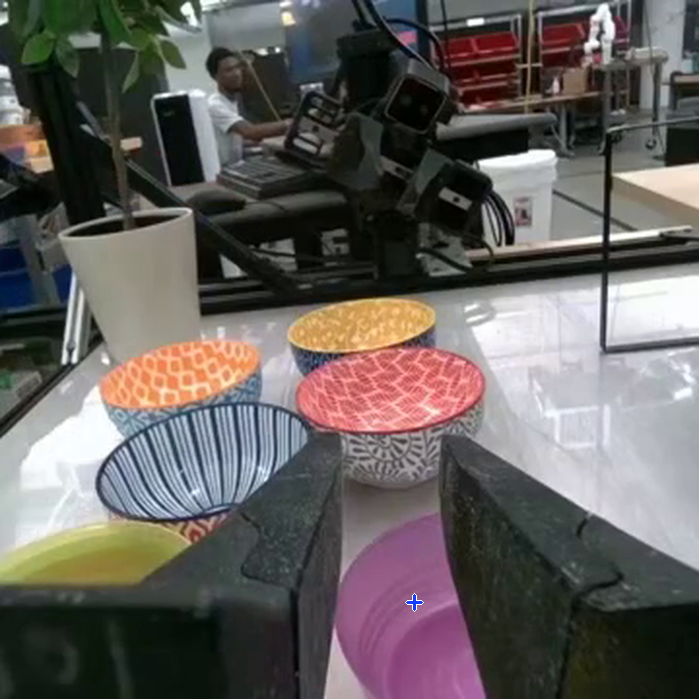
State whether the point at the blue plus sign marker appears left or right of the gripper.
Right
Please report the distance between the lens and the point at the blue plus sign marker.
Approximately 12.0 inches
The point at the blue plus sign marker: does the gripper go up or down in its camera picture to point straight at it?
Down
